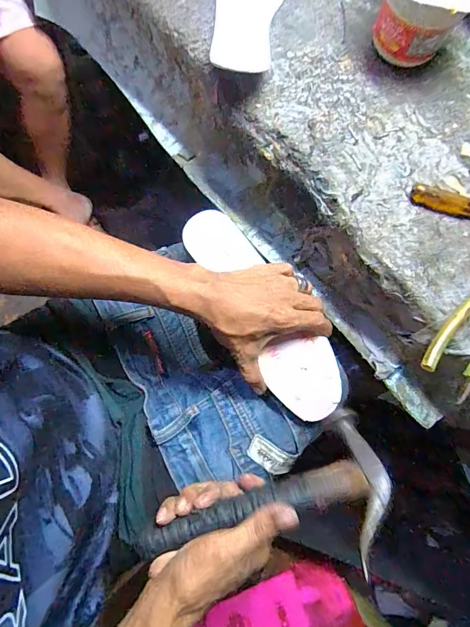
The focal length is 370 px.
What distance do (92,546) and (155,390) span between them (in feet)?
0.60

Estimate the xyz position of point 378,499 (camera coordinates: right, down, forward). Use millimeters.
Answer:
(121, 155, 305)

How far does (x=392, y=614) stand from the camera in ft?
2.68

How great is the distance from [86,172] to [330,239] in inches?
29.22

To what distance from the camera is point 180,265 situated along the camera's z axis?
375mm

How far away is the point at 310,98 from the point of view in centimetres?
40.2

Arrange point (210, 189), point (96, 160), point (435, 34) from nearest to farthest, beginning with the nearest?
1. point (435, 34)
2. point (210, 189)
3. point (96, 160)

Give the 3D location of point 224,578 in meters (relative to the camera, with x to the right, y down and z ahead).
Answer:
(-0.008, 0.207, 0.291)

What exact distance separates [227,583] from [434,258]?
0.35 meters

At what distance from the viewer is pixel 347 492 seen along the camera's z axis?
0.32 metres

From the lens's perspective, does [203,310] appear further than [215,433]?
No

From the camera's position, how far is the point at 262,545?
1.004 feet

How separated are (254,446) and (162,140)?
0.44m

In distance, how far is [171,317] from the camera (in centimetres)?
49.6

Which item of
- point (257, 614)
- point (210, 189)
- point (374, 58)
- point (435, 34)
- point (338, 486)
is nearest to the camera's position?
point (338, 486)

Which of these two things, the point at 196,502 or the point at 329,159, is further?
the point at 329,159

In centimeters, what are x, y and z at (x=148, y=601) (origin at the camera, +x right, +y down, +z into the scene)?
(-6.9, 23.1, 30.1)

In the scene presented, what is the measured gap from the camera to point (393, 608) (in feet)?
2.70

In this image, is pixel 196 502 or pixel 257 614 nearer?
pixel 196 502

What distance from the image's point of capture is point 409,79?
410 mm

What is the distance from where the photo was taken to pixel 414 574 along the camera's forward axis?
0.74 metres

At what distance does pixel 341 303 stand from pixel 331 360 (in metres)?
0.07

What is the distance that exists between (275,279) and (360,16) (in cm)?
33.7
